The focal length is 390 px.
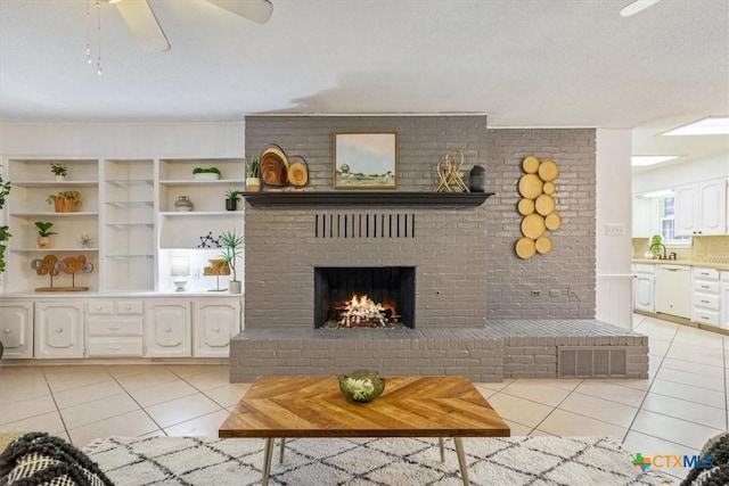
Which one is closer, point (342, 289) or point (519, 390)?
point (519, 390)

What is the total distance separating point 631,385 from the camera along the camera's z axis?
11.1ft

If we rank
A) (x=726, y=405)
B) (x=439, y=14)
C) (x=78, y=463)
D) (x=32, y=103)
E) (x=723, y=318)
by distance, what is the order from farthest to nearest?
(x=723, y=318), (x=32, y=103), (x=726, y=405), (x=439, y=14), (x=78, y=463)

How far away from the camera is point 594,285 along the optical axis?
4.32m

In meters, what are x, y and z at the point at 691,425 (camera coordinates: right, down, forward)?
(2.23, 1.24, 2.65)

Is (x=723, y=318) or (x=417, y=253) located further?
(x=723, y=318)

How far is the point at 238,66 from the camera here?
283 centimetres

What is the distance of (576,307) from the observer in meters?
4.30

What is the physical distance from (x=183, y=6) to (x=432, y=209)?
2579mm

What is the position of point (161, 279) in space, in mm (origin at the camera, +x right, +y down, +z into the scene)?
(-2197, 394, 4195)

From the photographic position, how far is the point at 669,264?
243 inches

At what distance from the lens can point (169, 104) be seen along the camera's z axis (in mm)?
3588

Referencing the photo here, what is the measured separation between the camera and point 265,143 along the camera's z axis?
3.87m

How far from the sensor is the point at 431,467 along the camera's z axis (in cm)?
212

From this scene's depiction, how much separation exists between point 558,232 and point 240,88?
3579 mm

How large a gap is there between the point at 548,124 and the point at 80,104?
184 inches

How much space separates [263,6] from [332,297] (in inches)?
116

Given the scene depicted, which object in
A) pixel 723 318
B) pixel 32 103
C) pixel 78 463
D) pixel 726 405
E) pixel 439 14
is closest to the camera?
pixel 78 463

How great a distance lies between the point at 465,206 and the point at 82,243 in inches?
164

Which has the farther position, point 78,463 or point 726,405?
point 726,405

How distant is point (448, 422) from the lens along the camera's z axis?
169cm

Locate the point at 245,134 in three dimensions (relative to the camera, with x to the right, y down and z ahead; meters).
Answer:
(-1.20, -1.09, 3.92)

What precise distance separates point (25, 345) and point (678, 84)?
6.42 m
